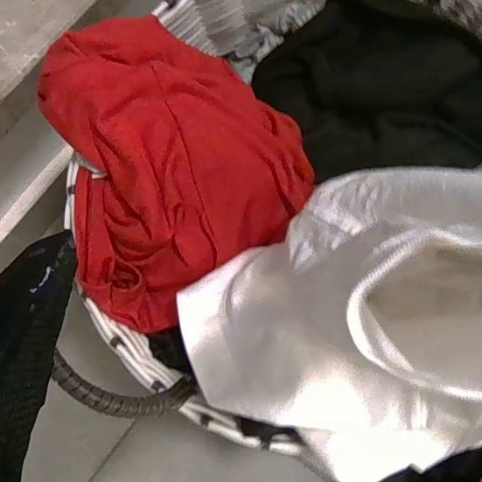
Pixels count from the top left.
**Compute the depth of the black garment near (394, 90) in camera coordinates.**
That's 418 millimetres.

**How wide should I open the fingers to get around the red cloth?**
About 161 millimetres, judging by the image.

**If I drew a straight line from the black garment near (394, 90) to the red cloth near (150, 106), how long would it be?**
About 181 millimetres, straight-line.

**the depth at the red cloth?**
Estimated at 370 millimetres.

